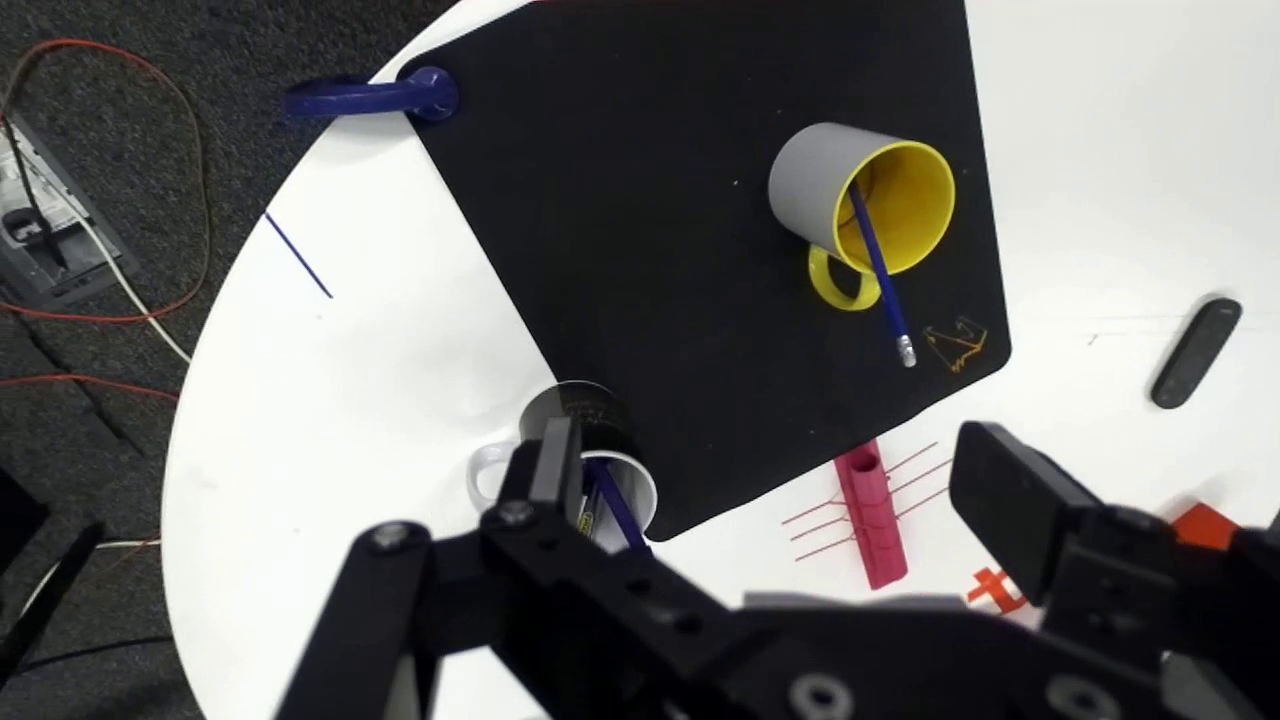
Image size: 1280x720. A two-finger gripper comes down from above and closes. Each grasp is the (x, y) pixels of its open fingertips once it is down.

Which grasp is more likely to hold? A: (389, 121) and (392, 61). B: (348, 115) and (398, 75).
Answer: A

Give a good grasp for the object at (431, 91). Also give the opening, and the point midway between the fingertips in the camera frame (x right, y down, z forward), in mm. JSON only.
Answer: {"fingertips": [[368, 60], [377, 128]], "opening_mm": 37, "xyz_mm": [-150, -154, 400]}

